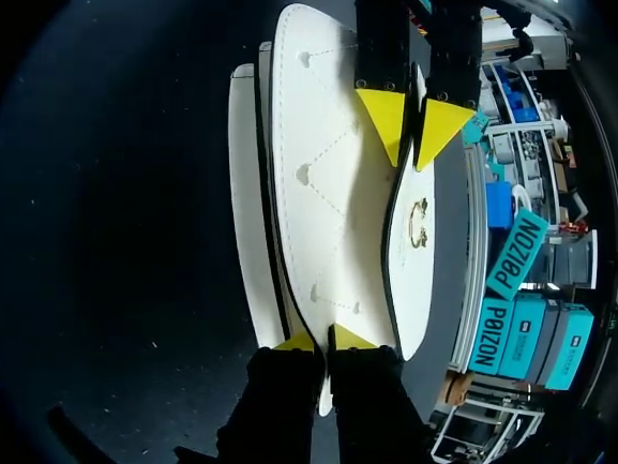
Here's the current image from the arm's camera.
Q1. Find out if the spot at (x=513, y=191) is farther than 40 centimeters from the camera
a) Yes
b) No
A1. a

